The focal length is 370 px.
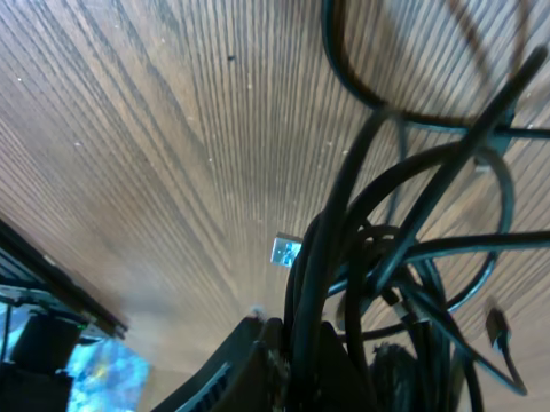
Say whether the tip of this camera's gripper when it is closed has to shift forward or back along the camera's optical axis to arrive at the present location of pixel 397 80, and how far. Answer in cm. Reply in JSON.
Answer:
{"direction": "forward", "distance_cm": 6.2}

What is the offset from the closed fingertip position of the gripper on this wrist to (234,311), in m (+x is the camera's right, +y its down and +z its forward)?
(-0.056, 0.098, 0.372)

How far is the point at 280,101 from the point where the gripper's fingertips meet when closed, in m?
0.119

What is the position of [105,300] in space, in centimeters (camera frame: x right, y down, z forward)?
(-22.3, 12.5, 51.1)

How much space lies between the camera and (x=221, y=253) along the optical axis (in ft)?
1.088

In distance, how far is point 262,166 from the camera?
0.222 m

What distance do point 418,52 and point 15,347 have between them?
1.692 feet

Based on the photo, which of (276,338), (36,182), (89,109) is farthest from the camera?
(36,182)

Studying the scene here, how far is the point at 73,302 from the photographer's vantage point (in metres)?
0.469

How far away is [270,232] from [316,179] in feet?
0.256

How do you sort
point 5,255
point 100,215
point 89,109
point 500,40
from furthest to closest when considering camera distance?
point 5,255
point 100,215
point 89,109
point 500,40

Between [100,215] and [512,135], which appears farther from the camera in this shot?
[100,215]

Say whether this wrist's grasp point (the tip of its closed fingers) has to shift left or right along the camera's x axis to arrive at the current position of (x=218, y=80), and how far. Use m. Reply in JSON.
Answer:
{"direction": "left", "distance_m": 0.033}

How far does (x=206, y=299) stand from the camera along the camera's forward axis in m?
0.440

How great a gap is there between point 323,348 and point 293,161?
0.149m

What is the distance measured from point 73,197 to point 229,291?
0.183 m

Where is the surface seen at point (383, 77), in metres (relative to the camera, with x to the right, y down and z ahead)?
(0.047, -0.056, 0.157)

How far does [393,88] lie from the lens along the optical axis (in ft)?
0.527

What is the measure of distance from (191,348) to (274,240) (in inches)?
18.84

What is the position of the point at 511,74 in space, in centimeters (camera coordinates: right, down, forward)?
(9.7, -5.4, 14.4)

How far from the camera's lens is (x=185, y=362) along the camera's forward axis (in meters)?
0.806

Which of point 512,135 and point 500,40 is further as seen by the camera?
point 512,135

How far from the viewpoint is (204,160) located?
0.228 m

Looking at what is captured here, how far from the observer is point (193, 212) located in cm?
28.1

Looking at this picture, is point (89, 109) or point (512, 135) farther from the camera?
point (89, 109)

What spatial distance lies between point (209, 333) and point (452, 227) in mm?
437

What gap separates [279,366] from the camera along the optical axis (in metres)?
0.069
